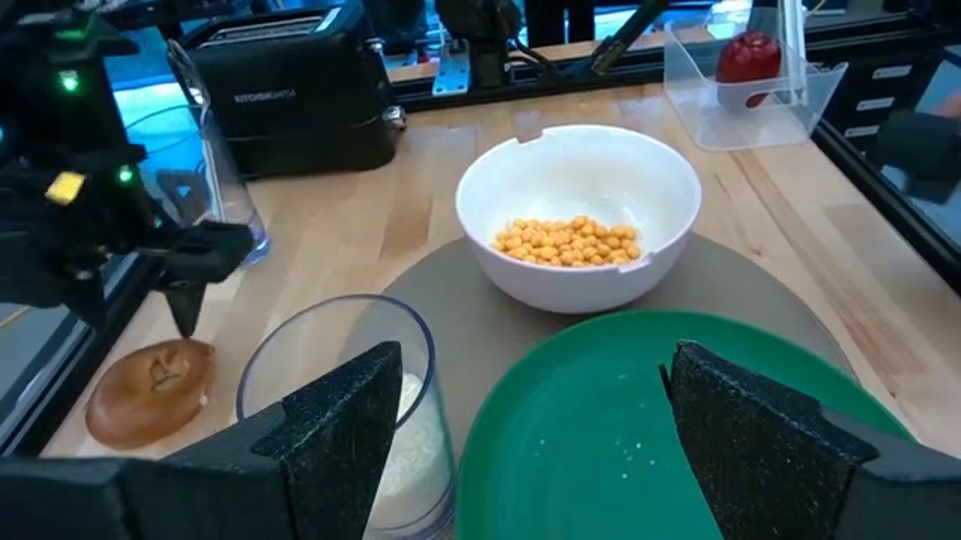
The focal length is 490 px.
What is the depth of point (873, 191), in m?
0.457
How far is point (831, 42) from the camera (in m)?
0.638
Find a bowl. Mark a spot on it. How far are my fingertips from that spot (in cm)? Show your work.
Where the fingertips would meet: pixel (530, 360), depth ≈ 11.0 cm
Bowl: pixel (602, 173), depth ≈ 43.5 cm
Ahead = object depth - fingertip depth = 43.5 - 11.0 = 32.5 cm
Right of the fingertips ≈ 9.5 cm
Down from the fingertips ≈ -11.0 cm
Total distance = sqrt(ahead^2 + right^2 + down^2) = sqrt(32.5^2 + 9.5^2 + (-11.0)^2) = 35.6 cm
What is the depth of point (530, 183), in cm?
44.3
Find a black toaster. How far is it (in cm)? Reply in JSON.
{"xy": [286, 69], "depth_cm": 52.1}
